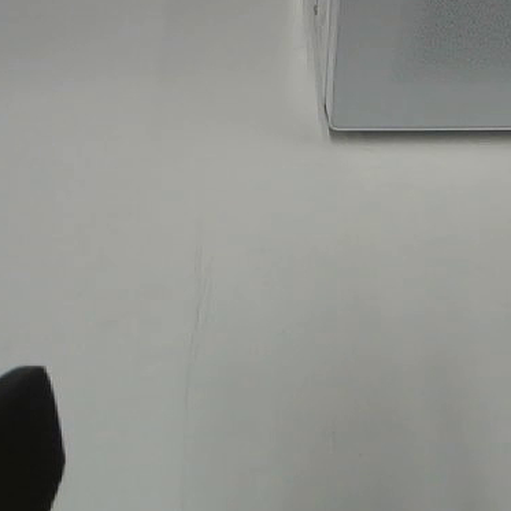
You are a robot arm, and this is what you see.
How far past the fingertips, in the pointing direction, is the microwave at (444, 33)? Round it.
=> 39 cm ahead.
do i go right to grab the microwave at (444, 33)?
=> Yes
